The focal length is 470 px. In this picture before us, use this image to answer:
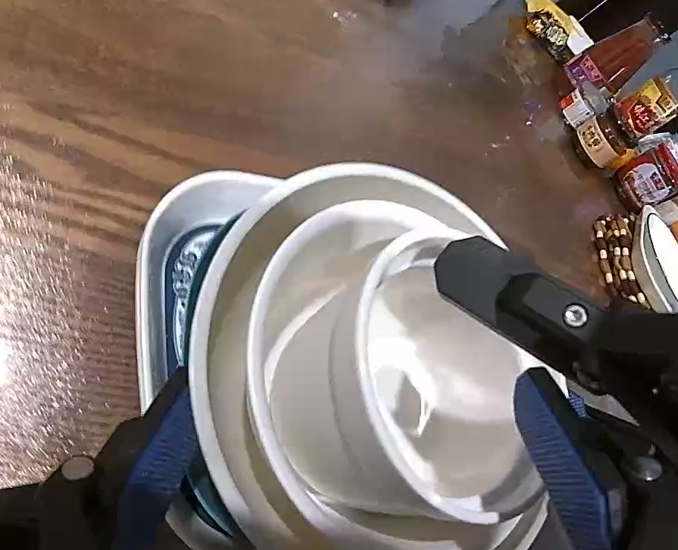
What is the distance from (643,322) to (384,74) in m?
0.287

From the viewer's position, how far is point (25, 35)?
0.537ft

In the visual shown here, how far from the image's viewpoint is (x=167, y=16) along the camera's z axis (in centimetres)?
22.0

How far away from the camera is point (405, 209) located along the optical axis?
14.8cm

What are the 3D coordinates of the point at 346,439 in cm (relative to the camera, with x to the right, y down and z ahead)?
(0.1, 3.8, 10.3)

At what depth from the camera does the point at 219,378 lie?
0.100 meters

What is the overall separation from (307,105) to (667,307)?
36.5 cm

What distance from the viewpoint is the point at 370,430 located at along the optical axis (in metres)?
0.096

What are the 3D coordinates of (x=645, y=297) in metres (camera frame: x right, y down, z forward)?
(0.287, 0.025, 0.370)

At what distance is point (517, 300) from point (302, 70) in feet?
0.718

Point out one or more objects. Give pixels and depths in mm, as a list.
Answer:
- smallest [426, 362]: 149 mm
- white rectangular plate [161, 240]: 155 mm
- blue dish [184, 271]: 164 mm
- big white bowl [229, 362]: 103 mm

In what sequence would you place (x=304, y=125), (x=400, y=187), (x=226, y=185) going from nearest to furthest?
(x=400, y=187)
(x=226, y=185)
(x=304, y=125)

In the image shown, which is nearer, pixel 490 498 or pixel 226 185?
pixel 490 498

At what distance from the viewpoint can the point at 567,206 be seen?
15.81 inches

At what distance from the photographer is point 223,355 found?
0.103 meters

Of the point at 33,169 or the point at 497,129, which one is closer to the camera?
the point at 33,169

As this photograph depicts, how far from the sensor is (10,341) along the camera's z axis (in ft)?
0.411

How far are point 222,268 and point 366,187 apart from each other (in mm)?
57
